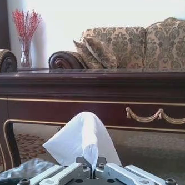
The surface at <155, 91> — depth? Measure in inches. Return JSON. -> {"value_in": 29.2}
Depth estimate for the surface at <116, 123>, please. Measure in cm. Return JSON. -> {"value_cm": 79.5}
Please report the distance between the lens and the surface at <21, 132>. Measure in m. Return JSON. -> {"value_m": 1.705}
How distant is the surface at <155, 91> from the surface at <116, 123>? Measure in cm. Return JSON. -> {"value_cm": 17.7}
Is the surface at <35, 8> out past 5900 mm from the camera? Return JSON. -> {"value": false}
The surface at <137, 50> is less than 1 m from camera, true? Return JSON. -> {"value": false}
